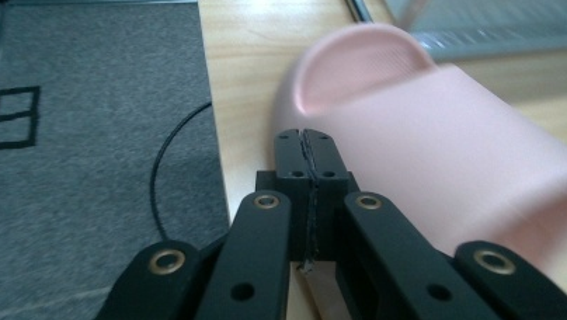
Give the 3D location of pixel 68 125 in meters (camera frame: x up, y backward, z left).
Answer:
(0.096, -0.841, 0.603)

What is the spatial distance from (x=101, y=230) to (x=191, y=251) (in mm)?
815

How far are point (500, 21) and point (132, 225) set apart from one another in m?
0.800

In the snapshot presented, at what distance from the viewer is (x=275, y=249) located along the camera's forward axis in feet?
0.202

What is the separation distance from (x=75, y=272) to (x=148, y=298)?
823 mm

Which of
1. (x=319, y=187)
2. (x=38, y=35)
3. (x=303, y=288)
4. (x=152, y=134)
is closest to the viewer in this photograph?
(x=319, y=187)

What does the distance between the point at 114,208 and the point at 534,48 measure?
845mm

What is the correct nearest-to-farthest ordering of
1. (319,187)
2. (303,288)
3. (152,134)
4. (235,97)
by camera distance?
(319,187) < (303,288) < (235,97) < (152,134)

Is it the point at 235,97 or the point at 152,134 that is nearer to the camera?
the point at 235,97

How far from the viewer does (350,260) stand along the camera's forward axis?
7.7 centimetres

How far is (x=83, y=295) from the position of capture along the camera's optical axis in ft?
2.222

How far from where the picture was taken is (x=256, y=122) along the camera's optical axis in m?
0.180

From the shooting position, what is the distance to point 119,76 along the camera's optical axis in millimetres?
931

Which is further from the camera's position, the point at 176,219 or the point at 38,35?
the point at 38,35

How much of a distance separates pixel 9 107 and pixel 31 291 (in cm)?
51.4

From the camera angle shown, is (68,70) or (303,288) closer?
(303,288)

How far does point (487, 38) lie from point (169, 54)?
3.157 feet

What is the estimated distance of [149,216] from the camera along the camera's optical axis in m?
0.769

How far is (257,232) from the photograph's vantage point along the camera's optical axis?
0.219 ft

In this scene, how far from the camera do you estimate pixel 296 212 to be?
0.086m

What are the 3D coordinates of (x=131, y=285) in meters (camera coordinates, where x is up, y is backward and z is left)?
(-0.023, -0.054, 0.028)

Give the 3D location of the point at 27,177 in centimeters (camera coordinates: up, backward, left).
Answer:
(-4.5, -76.7, 65.5)

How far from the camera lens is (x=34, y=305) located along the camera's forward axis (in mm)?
658
